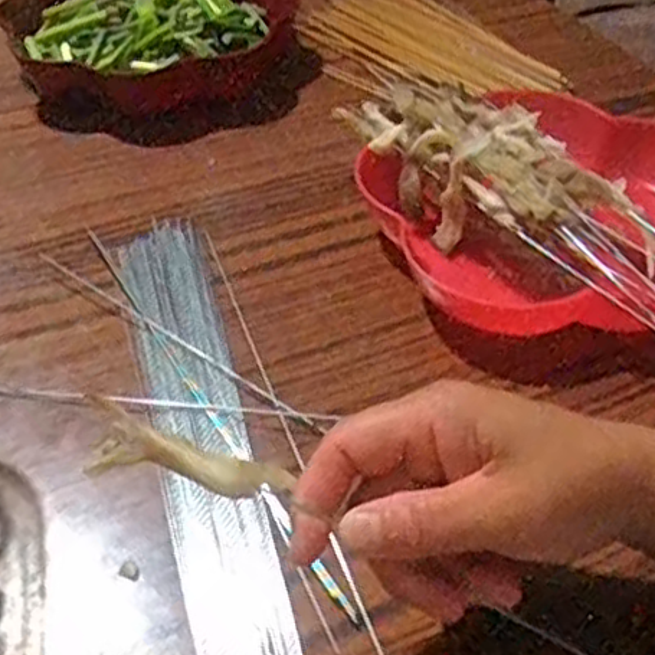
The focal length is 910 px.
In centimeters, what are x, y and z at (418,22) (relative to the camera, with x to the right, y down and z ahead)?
(7.1, -24.1, 70.5)

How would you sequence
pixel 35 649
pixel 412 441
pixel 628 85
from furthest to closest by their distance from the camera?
pixel 628 85, pixel 35 649, pixel 412 441

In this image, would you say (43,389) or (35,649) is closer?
(35,649)

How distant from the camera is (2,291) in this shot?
487 millimetres

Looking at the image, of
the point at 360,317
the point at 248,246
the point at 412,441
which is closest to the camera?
the point at 412,441

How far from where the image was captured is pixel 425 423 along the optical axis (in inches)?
11.58

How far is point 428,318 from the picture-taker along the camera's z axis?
467 millimetres

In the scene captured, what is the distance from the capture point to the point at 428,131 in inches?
19.62

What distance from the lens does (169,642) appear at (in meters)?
0.341

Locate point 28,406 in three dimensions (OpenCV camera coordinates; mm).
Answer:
(-138, 36, 428)

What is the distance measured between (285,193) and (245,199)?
25 millimetres

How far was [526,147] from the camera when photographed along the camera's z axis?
500 mm

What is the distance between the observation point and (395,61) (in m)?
0.681

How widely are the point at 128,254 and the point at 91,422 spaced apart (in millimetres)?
119

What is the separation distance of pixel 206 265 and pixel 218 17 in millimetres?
272

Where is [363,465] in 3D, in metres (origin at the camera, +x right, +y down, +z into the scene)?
(0.012, 0.046, 0.301)

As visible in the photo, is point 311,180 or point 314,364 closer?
point 314,364

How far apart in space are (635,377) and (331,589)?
18.4 cm

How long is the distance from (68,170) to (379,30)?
27.7cm

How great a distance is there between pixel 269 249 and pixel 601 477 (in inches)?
10.75

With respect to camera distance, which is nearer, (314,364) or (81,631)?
(81,631)

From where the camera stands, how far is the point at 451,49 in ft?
2.208

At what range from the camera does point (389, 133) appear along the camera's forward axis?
0.509m
